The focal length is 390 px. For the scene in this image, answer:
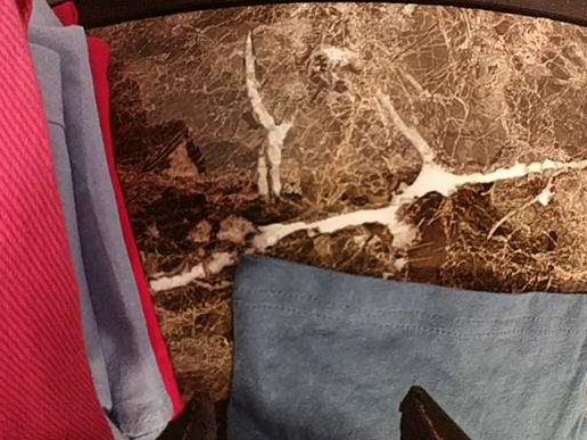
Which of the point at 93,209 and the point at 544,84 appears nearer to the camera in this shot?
the point at 93,209

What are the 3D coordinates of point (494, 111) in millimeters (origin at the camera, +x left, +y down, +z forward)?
(-91, -48, 156)

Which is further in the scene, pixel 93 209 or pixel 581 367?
pixel 581 367

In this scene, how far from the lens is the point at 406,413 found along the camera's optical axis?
0.281 ft

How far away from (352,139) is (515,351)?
0.402 feet

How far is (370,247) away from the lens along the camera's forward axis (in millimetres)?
154

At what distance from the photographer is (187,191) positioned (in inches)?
6.07

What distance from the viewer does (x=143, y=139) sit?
155 millimetres

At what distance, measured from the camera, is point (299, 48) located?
0.16m

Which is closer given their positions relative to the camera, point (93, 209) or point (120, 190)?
point (93, 209)

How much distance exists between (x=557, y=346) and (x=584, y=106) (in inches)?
4.82

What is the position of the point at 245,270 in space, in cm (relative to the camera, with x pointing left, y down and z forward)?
(1.9, 2.0, 15.2)

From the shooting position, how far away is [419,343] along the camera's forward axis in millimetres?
152

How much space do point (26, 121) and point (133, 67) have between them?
0.11 m

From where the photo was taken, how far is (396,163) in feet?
0.51

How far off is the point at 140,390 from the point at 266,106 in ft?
0.39

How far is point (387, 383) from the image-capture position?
0.15 m

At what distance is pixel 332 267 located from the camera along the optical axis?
0.15 metres

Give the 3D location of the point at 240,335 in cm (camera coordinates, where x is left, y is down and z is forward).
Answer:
(2.1, 4.7, 15.2)

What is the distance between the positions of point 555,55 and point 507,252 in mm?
108

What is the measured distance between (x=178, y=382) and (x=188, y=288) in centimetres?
4.2
